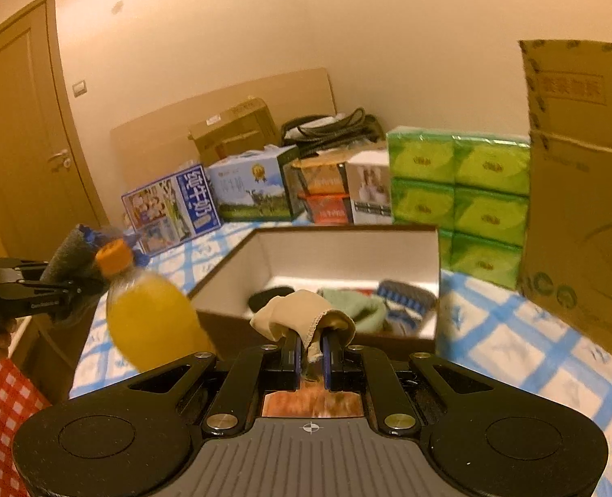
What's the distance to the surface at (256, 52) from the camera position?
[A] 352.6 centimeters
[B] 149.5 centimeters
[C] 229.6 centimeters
[B] 149.5 centimeters

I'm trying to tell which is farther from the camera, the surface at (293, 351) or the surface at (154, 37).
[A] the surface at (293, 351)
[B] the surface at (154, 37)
[B] the surface at (154, 37)

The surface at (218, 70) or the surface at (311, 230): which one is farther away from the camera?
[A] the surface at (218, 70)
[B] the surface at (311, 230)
[A] the surface at (218, 70)

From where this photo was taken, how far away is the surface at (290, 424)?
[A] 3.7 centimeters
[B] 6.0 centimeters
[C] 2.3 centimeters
[B] 6.0 centimeters

